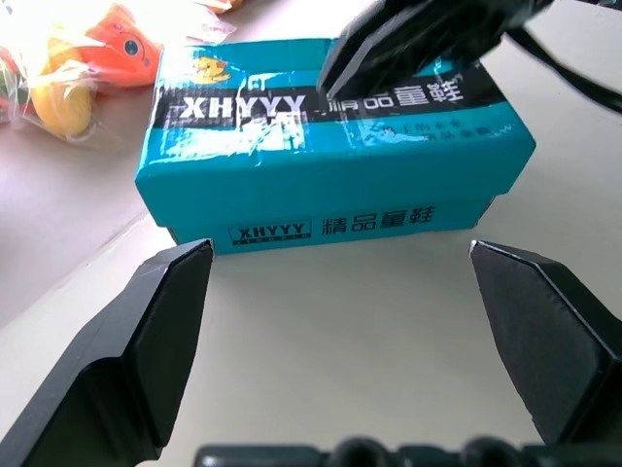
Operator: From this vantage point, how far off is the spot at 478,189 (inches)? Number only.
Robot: 9.0
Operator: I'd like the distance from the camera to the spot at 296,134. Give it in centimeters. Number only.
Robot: 20.2
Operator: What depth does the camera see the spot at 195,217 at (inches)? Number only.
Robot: 8.5
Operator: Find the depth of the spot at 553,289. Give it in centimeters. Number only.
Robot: 7.2
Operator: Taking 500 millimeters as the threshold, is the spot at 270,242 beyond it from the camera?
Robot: no
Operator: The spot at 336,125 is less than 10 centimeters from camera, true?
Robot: no
